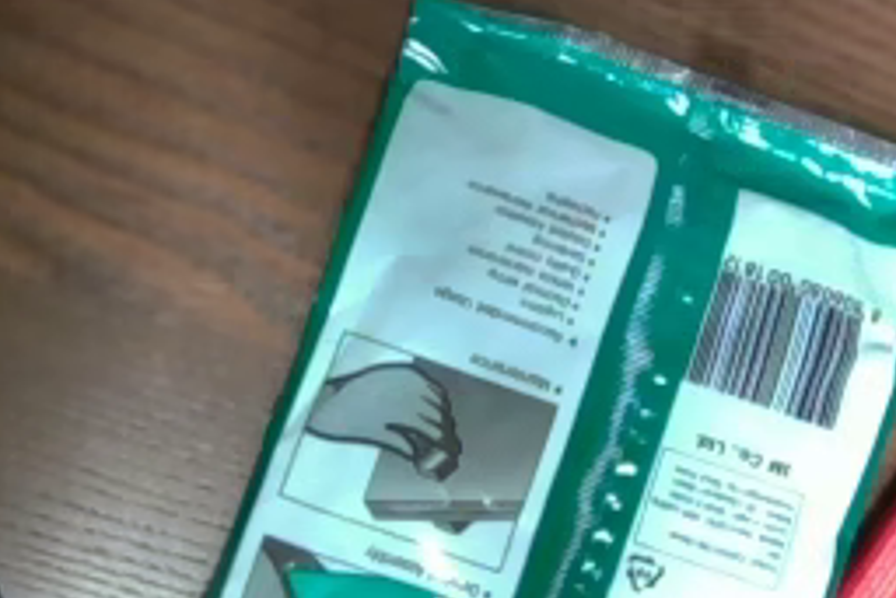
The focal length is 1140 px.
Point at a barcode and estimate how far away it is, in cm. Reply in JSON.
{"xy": [782, 333], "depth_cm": 26.0}
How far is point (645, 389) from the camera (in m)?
0.255
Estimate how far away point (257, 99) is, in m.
0.264
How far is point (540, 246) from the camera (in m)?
0.255
